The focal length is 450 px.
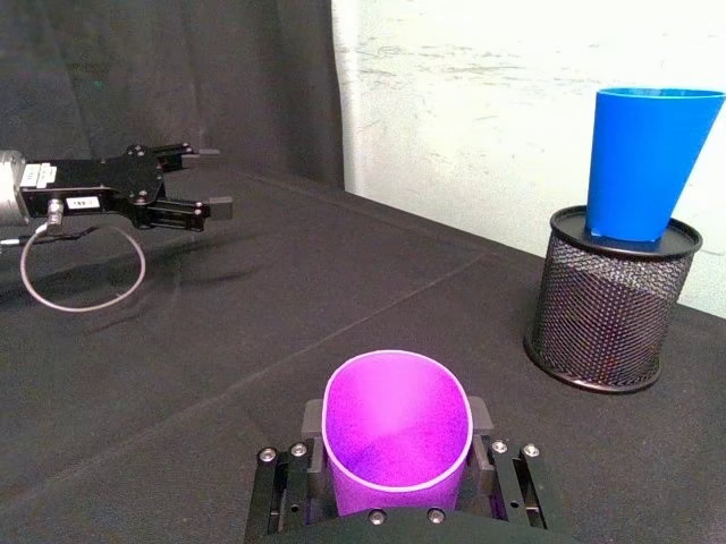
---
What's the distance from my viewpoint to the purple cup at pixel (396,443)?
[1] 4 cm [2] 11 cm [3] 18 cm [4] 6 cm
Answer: [3] 18 cm
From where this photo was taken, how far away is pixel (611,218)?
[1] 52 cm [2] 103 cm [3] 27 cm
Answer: [3] 27 cm
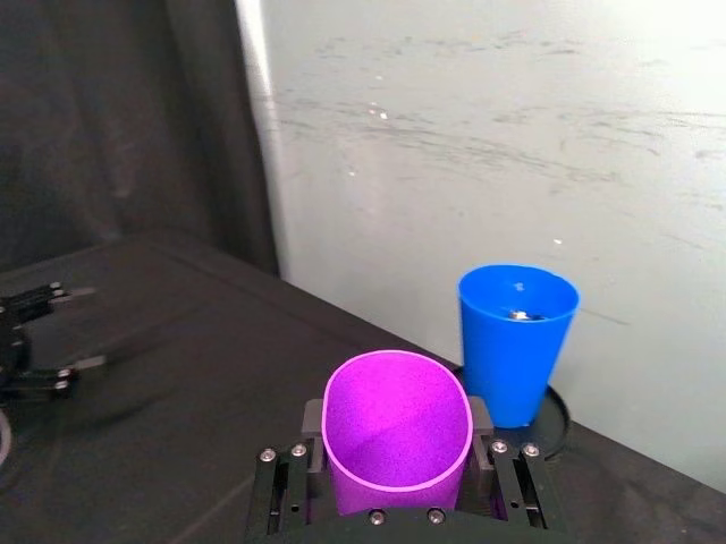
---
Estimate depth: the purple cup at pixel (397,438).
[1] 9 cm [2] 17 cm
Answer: [2] 17 cm
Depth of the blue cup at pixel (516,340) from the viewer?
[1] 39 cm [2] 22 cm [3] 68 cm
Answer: [2] 22 cm
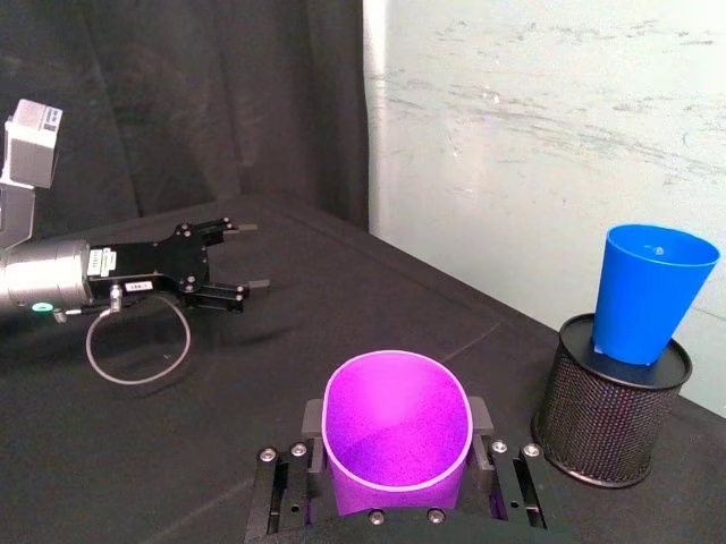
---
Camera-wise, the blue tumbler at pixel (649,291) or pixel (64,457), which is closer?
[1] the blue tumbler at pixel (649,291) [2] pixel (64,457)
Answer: [1] the blue tumbler at pixel (649,291)
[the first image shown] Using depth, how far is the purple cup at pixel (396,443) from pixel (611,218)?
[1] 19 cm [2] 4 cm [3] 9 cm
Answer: [1] 19 cm
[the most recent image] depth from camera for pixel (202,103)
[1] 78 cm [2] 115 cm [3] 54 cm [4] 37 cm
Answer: [1] 78 cm
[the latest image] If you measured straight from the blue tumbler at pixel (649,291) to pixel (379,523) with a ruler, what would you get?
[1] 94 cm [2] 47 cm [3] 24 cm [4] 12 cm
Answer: [3] 24 cm
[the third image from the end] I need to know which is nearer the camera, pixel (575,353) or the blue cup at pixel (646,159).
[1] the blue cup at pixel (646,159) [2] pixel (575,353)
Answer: [1] the blue cup at pixel (646,159)
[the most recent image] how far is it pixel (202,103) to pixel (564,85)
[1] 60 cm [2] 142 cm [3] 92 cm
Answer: [1] 60 cm
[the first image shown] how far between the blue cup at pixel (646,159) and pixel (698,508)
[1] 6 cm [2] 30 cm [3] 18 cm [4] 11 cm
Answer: [3] 18 cm
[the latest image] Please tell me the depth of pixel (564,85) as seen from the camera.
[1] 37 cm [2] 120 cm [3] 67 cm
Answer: [3] 67 cm
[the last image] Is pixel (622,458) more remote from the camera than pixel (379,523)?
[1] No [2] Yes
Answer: [2] Yes
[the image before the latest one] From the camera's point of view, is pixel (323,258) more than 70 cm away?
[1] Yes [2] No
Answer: [1] Yes
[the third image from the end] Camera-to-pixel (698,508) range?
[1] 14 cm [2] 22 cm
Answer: [2] 22 cm
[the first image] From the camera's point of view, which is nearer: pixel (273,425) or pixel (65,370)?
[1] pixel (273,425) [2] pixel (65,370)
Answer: [1] pixel (273,425)
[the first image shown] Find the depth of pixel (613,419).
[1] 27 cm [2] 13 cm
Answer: [1] 27 cm
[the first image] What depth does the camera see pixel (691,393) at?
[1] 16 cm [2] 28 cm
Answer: [2] 28 cm
